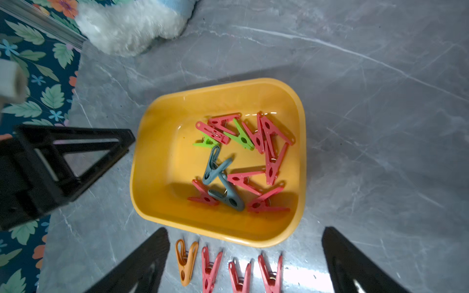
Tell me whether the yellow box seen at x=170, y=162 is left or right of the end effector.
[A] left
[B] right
[A] left
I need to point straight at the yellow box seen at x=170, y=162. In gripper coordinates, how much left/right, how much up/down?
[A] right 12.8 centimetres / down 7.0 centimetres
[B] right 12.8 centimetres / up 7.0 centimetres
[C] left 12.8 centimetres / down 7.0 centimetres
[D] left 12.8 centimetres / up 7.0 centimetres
[C] left 12.8 centimetres / down 7.0 centimetres
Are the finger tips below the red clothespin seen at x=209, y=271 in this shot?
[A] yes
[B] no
[B] no
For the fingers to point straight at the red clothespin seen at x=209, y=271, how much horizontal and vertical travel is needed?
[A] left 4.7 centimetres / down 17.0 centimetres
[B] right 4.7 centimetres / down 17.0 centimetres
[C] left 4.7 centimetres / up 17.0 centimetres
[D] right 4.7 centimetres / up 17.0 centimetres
[A] left 4.7 centimetres / down 17.0 centimetres
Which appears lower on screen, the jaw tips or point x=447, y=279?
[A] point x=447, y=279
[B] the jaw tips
[A] point x=447, y=279
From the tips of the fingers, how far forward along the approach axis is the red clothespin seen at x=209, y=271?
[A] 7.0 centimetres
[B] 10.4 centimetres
[A] 7.0 centimetres
